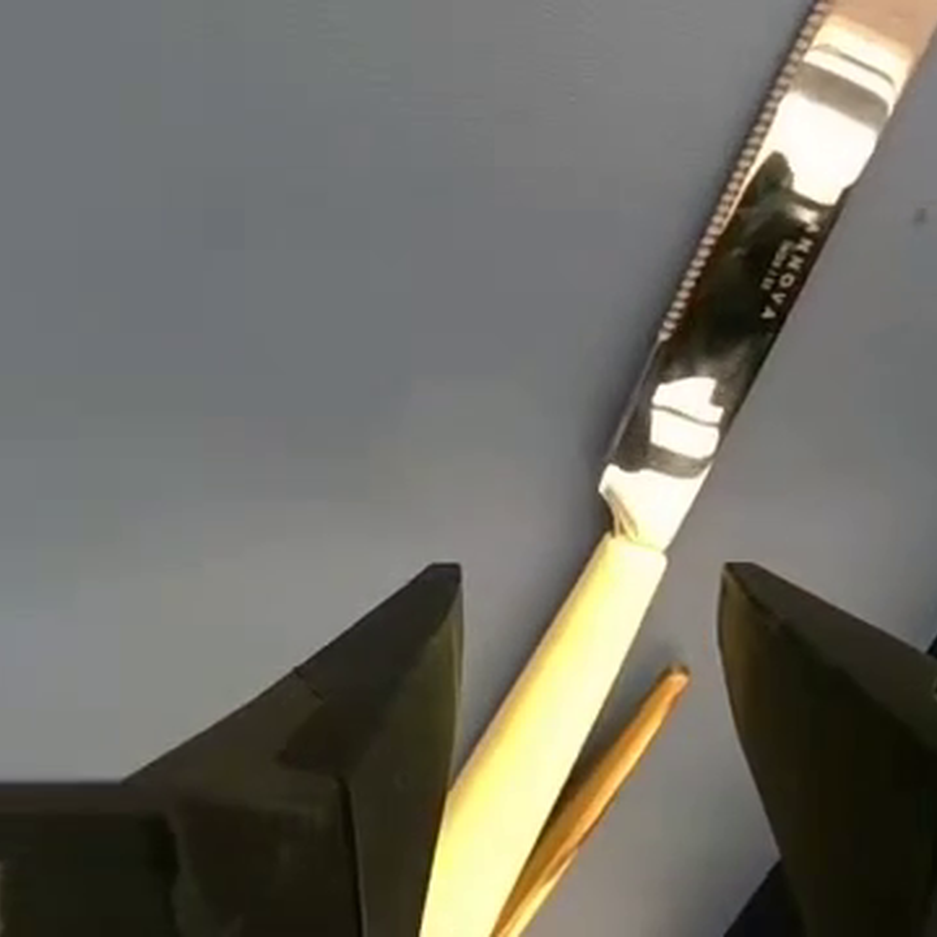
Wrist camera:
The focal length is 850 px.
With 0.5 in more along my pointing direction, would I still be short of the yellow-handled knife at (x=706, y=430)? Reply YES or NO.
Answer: YES.
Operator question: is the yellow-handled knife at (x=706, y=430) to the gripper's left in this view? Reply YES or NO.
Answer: NO.
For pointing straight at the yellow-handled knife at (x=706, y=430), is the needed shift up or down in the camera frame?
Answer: Up.
